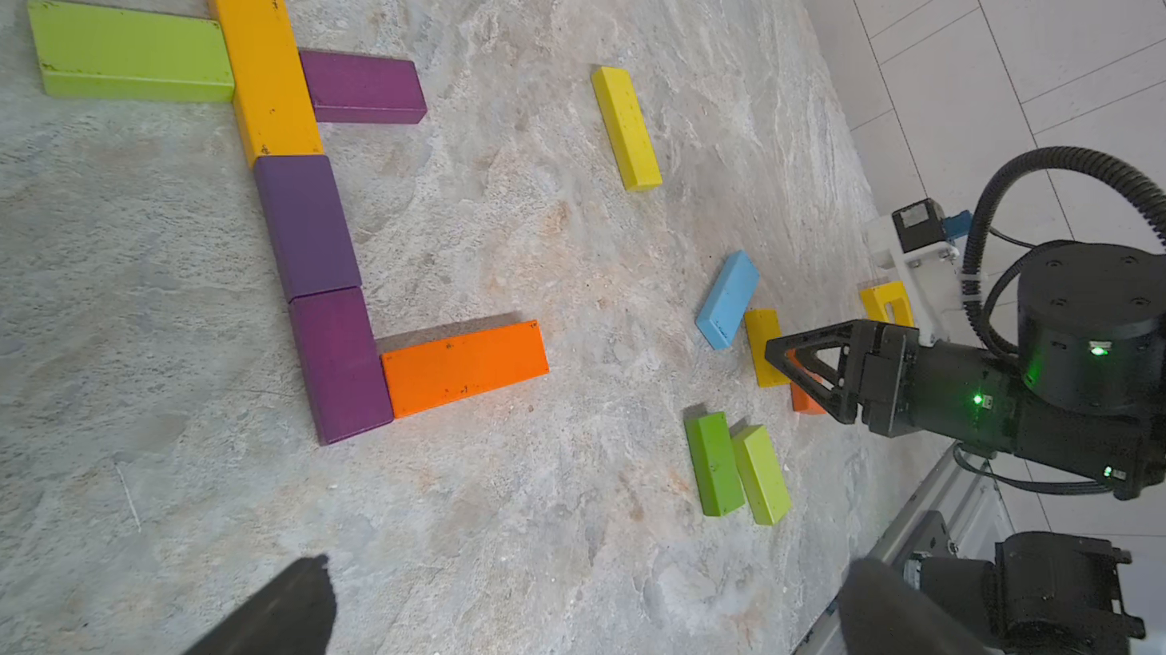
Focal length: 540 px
### Would the purple block at <364, 89> make it through a 1 centimeter-wide passage? (yes/no)
no

### Give me the direct distance from the yellow block at <279, 129> to the purple block at <364, 89>. Roughly is fine. Answer in a sentence.
I get 5 centimeters.

### Estimate the physical length of the purple block at <364, 89> from the picture. Roughly is fine. Tell me briefly.
Somewhere around 5 centimeters.

### How far is the yellow block at <279, 129> from me, looking through this camera? Roughly is fine. Answer in a sentence.
Its depth is about 23 centimeters.

